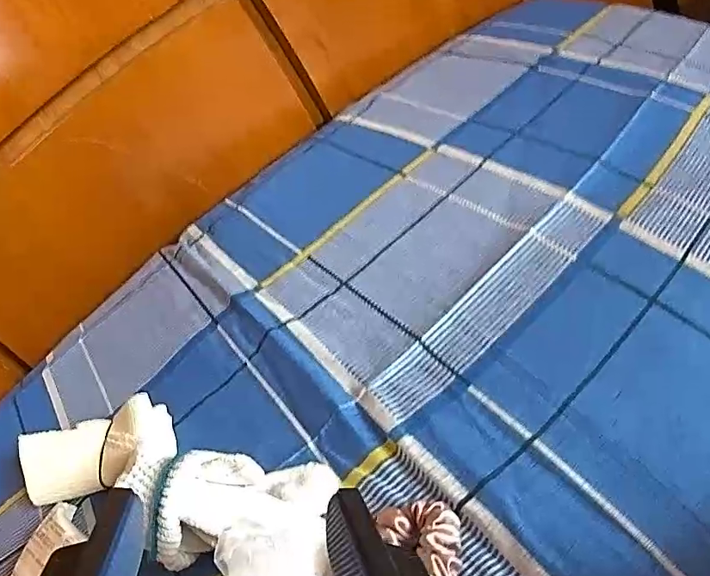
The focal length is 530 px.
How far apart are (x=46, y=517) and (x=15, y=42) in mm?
358

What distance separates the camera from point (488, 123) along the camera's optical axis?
0.388 metres

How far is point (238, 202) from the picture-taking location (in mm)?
442

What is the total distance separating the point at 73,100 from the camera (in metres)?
0.373

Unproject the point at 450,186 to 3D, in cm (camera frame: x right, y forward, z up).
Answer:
(6.6, 35.2, 6.8)

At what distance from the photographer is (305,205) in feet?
1.319

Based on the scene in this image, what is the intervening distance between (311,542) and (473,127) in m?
0.316

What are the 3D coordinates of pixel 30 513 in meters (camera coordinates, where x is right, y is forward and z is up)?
(-0.214, 0.283, -0.151)

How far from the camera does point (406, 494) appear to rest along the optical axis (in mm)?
217

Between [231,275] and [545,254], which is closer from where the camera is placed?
[545,254]

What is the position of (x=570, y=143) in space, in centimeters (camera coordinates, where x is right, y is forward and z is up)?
(15.2, 33.8, 10.2)

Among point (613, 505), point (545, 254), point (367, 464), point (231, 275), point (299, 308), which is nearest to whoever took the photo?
point (613, 505)

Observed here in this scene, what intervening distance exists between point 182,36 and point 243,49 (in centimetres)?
5.9

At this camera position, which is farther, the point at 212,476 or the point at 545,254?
the point at 545,254

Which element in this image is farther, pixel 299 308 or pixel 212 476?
pixel 299 308

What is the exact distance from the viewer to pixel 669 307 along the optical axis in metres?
0.229

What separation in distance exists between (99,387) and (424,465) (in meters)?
0.249

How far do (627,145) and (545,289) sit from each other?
5.48 inches

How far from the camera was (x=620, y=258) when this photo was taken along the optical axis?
0.852ft

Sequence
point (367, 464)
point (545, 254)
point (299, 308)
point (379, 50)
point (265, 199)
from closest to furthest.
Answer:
point (367, 464)
point (545, 254)
point (299, 308)
point (265, 199)
point (379, 50)

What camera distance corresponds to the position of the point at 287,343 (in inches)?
12.09

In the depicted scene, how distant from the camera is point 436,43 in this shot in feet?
1.811

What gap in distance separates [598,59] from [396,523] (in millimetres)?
409
